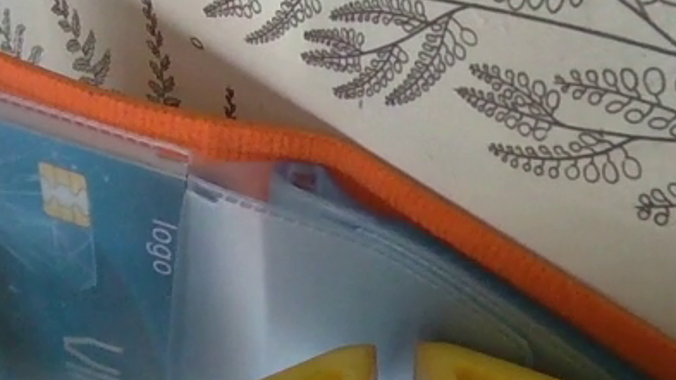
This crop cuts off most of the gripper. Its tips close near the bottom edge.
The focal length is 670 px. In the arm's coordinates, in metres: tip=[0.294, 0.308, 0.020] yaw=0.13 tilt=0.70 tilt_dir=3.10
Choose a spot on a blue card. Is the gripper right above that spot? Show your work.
Blue card: pixel (55, 231)
Spot straight below the gripper: (410, 367)
Offset right in the picture: about -0.058 m
Offset up in the picture: about 0.012 m
Picture right, in the arm's axes = (cos(yaw), sin(yaw)) = (cos(0.13), sin(0.13)) = (0.992, 0.130)
Picture up, in the arm's axes = (-sin(yaw), cos(yaw)) = (-0.130, 0.992)
Move = offset right * picture right + offset up * picture up = -0.058 * (0.992, 0.130) + 0.012 * (-0.130, 0.992) = (-0.059, 0.004) m
Goal = tip + move = (0.294, 0.308) + (-0.059, 0.004) = (0.235, 0.312) m
Distance to move = sqrt((-0.059)^2 + 0.004^2) = 0.059 m
Lined up (within 0.02 m)? 0.059 >= 0.02, so no
